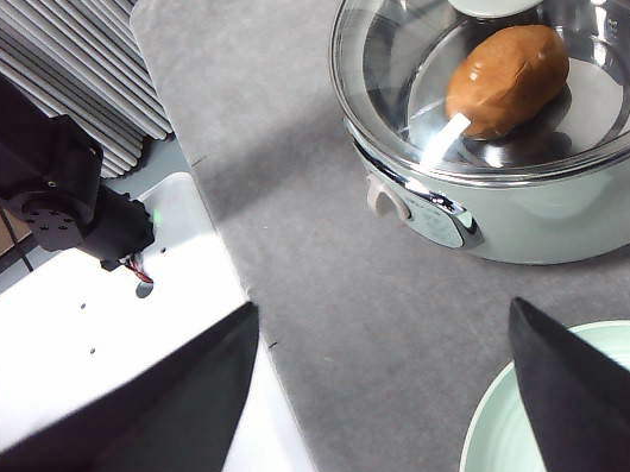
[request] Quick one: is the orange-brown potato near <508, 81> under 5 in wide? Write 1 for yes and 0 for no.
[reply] 1
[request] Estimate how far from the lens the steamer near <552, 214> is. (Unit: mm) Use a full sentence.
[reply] The steamer near <552, 214> has a depth from the camera of 295 mm.
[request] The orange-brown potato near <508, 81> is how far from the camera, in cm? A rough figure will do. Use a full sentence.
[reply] The orange-brown potato near <508, 81> appears at a camera distance of 34 cm.
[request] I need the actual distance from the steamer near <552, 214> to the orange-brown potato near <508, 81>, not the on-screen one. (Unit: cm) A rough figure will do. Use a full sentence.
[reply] The estimated distance from the orange-brown potato near <508, 81> to the steamer near <552, 214> is 10 cm.
